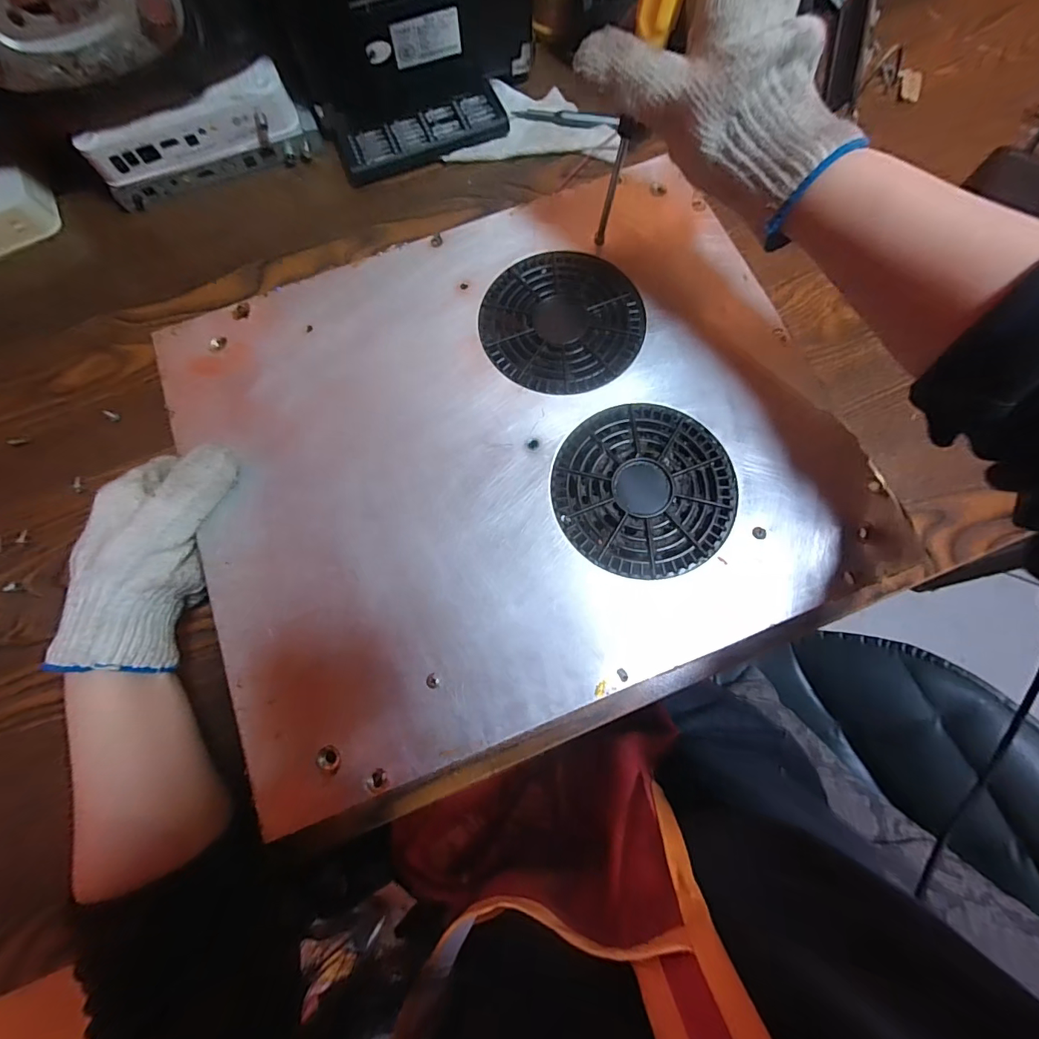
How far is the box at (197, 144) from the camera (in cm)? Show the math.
Edge pixels: (108, 191), (306, 109)
True size ≈ 19.1 cm
Size in pixels = √((306 - 108)² + (191 - 109)²) = 214 px
Focal length ≈ 450 px
Distance from the camera = focal length · true size / size in pixels = 450 · 19.1 / 214 = 40.2 cm
